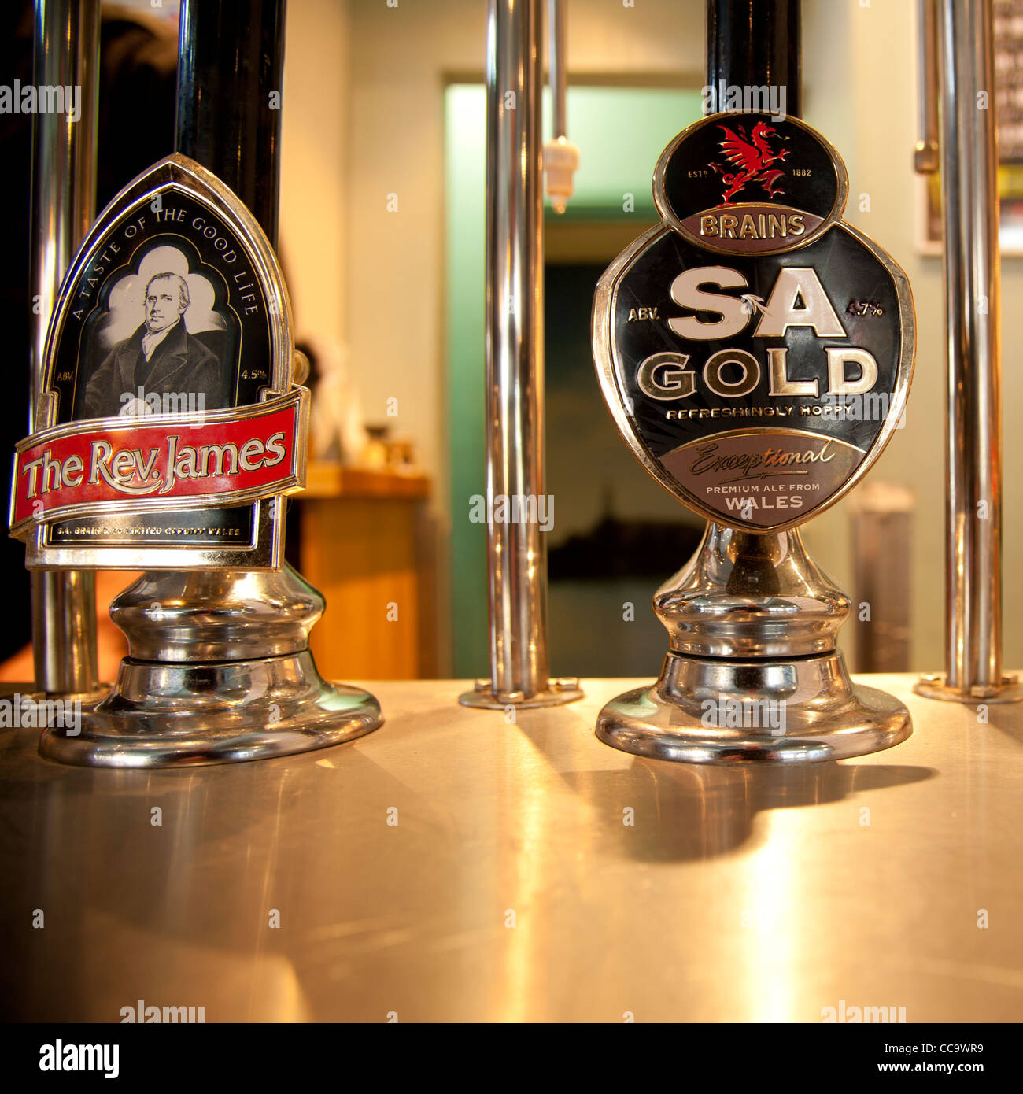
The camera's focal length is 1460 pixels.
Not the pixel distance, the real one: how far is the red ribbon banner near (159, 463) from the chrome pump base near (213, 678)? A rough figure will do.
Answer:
About 6 centimetres.
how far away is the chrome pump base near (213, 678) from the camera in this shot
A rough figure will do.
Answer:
Roughly 42 centimetres.
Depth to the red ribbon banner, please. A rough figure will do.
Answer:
About 41 centimetres from the camera.
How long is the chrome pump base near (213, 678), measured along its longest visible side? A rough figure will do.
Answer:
About 9 centimetres, I think.
